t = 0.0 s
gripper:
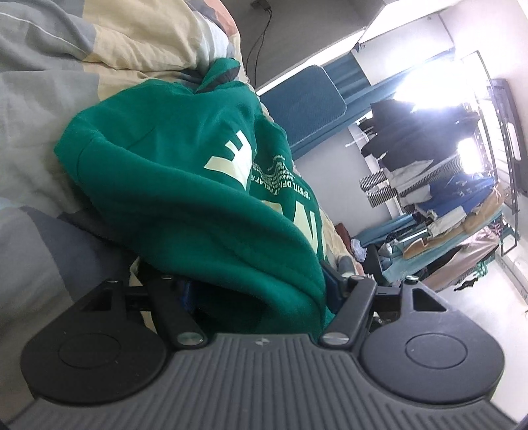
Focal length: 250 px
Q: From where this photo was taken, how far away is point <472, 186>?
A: 1.37 meters
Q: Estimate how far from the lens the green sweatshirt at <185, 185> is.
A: 0.11 meters
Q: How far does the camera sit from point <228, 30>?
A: 0.67 meters
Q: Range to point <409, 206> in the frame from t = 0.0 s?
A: 1.91 meters
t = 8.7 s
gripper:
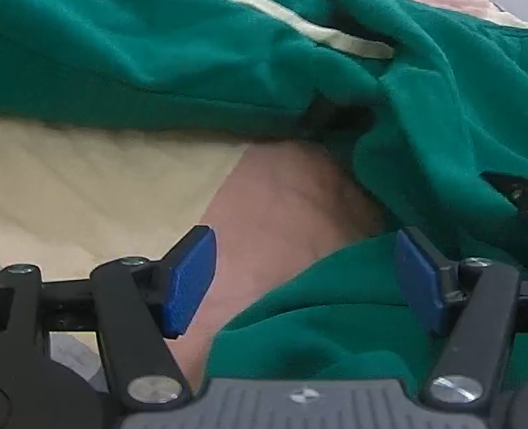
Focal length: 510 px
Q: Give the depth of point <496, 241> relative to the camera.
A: 0.23 meters
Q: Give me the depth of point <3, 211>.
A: 0.24 meters
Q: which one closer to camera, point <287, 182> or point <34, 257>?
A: point <34, 257>
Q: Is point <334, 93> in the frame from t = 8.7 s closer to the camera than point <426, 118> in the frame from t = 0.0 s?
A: yes
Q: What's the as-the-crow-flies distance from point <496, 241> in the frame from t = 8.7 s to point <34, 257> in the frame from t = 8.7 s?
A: 0.22 meters
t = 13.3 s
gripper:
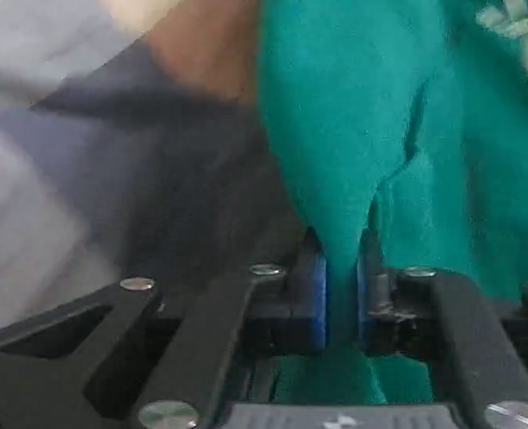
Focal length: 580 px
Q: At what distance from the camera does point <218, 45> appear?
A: 0.37 meters
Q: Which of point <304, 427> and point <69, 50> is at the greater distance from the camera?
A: point <69, 50>
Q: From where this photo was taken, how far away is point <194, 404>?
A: 0.07 meters
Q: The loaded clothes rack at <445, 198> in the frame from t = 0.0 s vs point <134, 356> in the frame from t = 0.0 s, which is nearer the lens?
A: point <134, 356> in the frame from t = 0.0 s
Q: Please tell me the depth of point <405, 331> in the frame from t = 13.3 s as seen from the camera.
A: 0.10 meters
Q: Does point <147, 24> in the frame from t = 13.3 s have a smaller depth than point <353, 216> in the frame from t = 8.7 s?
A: no
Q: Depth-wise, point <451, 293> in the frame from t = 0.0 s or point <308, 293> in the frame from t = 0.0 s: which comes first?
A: point <308, 293> in the frame from t = 0.0 s
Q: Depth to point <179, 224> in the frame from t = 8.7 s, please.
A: 0.28 meters
